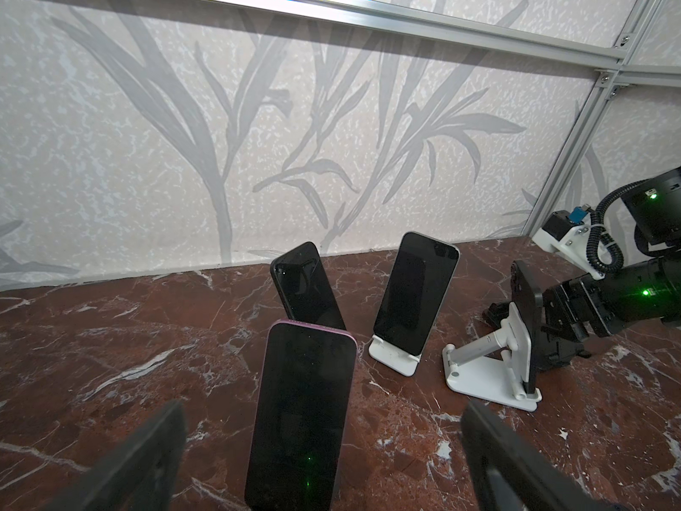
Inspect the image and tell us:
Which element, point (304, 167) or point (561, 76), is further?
point (561, 76)

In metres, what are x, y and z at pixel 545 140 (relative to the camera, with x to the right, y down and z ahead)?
(0.486, -0.257, 0.714)

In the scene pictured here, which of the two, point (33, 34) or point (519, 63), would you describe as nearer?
point (33, 34)

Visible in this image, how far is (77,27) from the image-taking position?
32.9cm

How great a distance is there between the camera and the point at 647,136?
626 millimetres

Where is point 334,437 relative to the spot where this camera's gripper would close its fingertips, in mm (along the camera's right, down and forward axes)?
(1, 82, 128)

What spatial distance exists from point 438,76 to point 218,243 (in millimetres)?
504

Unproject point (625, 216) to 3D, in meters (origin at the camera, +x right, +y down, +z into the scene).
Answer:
(0.626, -0.081, 0.672)

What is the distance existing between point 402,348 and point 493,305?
8.38 inches

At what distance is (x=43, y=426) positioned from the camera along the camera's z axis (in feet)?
0.908

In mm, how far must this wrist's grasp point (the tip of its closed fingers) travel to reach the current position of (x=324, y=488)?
178

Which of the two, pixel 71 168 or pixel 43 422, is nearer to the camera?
pixel 43 422

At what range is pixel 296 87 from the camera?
1.501 feet

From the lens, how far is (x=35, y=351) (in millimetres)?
337

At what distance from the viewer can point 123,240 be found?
1.542 ft

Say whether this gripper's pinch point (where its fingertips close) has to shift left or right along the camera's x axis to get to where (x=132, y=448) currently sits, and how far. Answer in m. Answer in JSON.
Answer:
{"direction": "left", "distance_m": 0.047}

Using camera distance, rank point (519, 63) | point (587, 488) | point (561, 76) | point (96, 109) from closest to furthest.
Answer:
point (587, 488)
point (96, 109)
point (519, 63)
point (561, 76)

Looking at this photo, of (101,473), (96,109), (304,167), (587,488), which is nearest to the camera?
(101,473)

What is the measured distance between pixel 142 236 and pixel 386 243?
1.645 ft

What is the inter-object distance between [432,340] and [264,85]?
453mm

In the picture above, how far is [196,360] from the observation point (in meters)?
0.363

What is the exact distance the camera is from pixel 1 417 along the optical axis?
277 mm

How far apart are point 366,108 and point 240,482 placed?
1.752 feet

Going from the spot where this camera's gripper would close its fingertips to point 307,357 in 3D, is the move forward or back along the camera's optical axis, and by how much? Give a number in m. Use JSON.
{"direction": "forward", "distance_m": 0.124}

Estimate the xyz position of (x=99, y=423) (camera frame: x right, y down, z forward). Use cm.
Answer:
(-25.5, 16.6, 28.7)

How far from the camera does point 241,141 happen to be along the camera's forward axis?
46.5 centimetres

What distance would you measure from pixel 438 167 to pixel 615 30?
1.392 ft
